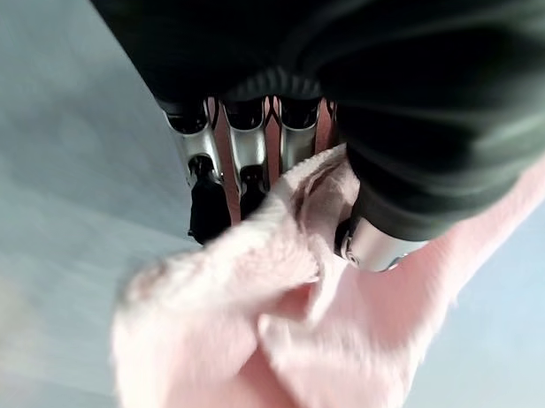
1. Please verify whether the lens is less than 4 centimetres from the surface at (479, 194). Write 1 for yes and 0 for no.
0
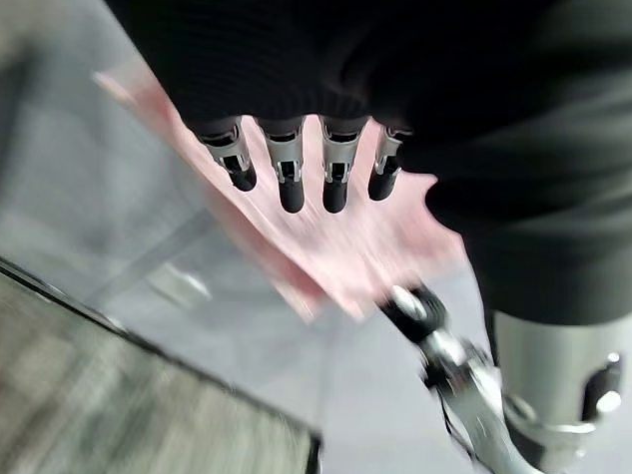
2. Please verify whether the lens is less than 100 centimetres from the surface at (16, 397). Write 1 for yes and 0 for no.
1
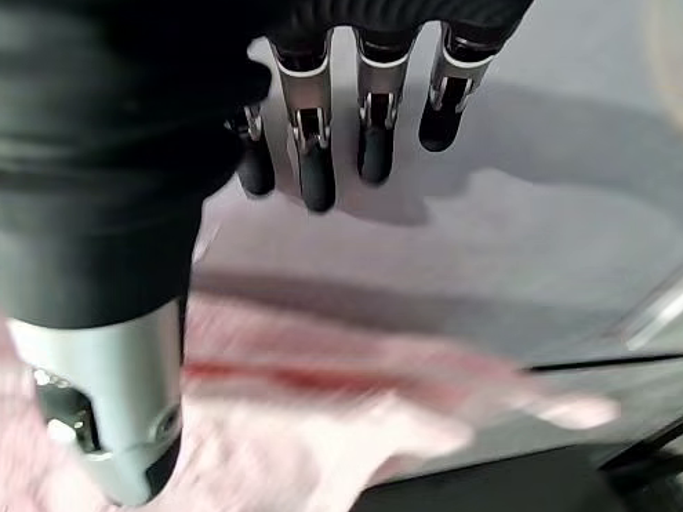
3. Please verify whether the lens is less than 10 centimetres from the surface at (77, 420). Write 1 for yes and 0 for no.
1
